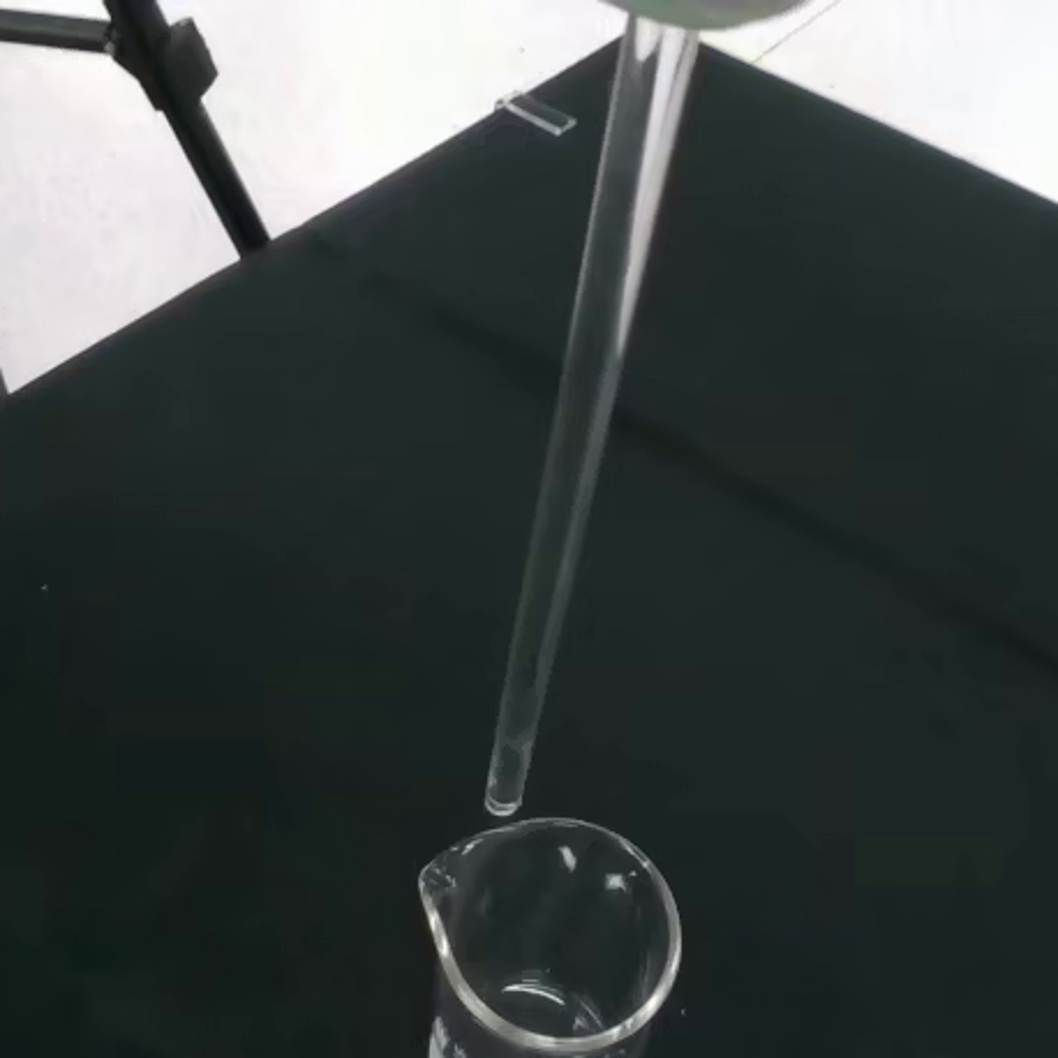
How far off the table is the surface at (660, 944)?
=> Its height is 9.1 cm.
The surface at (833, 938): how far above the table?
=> Its height is 0.0 cm.
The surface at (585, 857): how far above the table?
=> It's 8.7 cm up.
